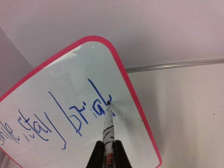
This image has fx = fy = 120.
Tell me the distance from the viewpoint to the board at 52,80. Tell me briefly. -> The board at 52,80 lies at roughly 13.7 centimeters from the camera.
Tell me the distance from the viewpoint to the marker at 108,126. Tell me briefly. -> The marker at 108,126 lies at roughly 10.6 centimeters from the camera.
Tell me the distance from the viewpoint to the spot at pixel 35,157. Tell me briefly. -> The spot at pixel 35,157 lies at roughly 19.8 centimeters from the camera.
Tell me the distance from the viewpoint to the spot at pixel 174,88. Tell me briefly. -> The spot at pixel 174,88 lies at roughly 34.3 centimeters from the camera.
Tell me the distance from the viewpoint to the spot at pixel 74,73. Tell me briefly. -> The spot at pixel 74,73 lies at roughly 13.4 centimeters from the camera.
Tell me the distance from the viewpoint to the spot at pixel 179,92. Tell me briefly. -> The spot at pixel 179,92 lies at roughly 32.6 centimeters from the camera.
